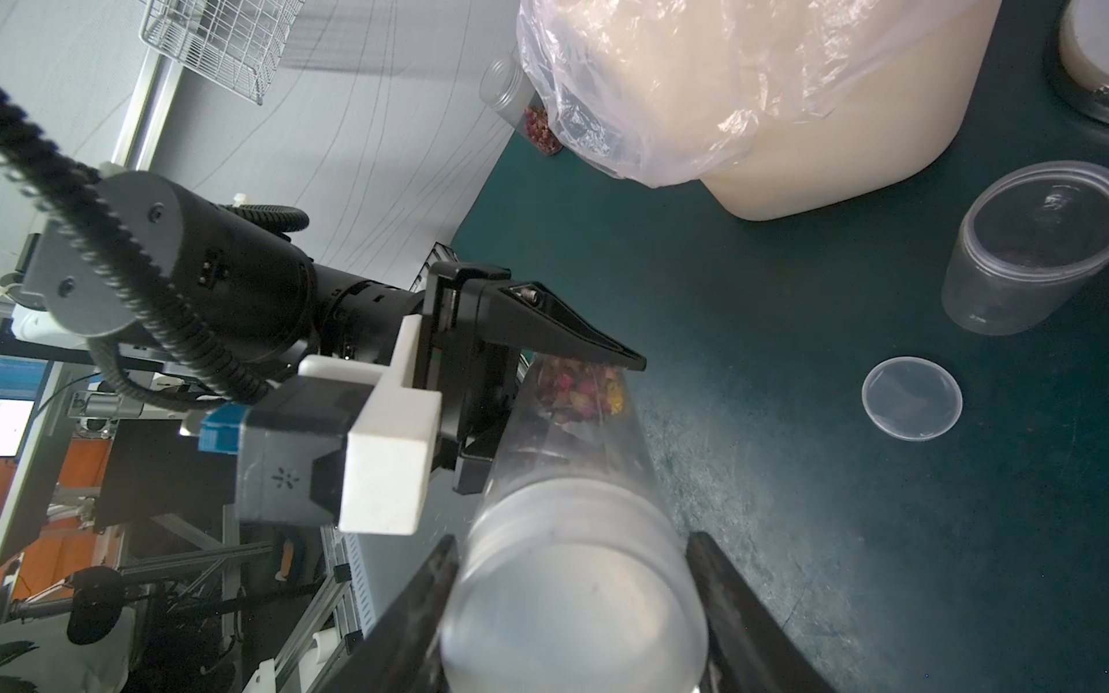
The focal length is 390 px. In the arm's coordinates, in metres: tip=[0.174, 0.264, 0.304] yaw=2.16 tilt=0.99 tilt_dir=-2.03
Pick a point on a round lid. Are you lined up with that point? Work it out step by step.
Round lid: at (569, 624)
Going straight down, the gripper lands at: (571, 558)
Offset right in the image ≈ 0.015 m
Offset up in the image ≈ -0.006 m
Image right, in the arm's axes = (cos(yaw), sin(yaw)) = (cos(2.16), sin(2.16)) = (-0.556, 0.831)
Image up, in the arm's axes = (-sin(yaw), cos(yaw)) = (-0.831, -0.556)
Move = offset right · image right + offset up · image up = 0.015 · (-0.556, 0.831) + (-0.006) · (-0.831, -0.556) = (-0.003, 0.016) m
Target = tip + move = (0.174, 0.264) + (-0.003, 0.016) = (0.171, 0.280) m
Distance to move = √((-0.003)² + 0.016²) = 0.016 m
Lined up (within 0.02 m)? 0.016 < 0.02, so yes
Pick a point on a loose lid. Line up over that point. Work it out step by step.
Loose lid: at (912, 396)
Going straight down, the gripper lands at: (571, 558)
Offset right in the image ≈ 0.092 m
Offset up in the image ≈ 0.074 m
Image right, in the arm's axes = (cos(yaw), sin(yaw)) = (cos(2.16), sin(2.16)) = (-0.556, 0.831)
Image up, in the arm's axes = (-sin(yaw), cos(yaw)) = (-0.831, -0.556)
Move = offset right · image right + offset up · image up = 0.092 · (-0.556, 0.831) + 0.074 · (-0.831, -0.556) = (-0.113, 0.035) m
Target = tip + move = (0.174, 0.264) + (-0.113, 0.035) = (0.061, 0.299) m
Distance to move = √((-0.113)² + 0.035²) = 0.118 m
Lined up already (within 0.02 m)? 0.118 ≥ 0.02, so no
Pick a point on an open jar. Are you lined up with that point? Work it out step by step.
Open jar: at (1028, 253)
Going straight down, the gripper lands at: (571, 558)
Offset right in the image ≈ 0.145 m
Offset up in the image ≈ 0.121 m
Image right, in the arm's axes = (cos(yaw), sin(yaw)) = (cos(2.16), sin(2.16)) = (-0.556, 0.831)
Image up, in the arm's axes = (-sin(yaw), cos(yaw)) = (-0.831, -0.556)
Move = offset right · image right + offset up · image up = 0.145 · (-0.556, 0.831) + 0.121 · (-0.831, -0.556) = (-0.181, 0.053) m
Target = tip + move = (0.174, 0.264) + (-0.181, 0.053) = (-0.007, 0.317) m
Distance to move = √((-0.181)² + 0.053²) = 0.189 m
Lined up (within 0.02 m)? 0.189 ≥ 0.02, so no
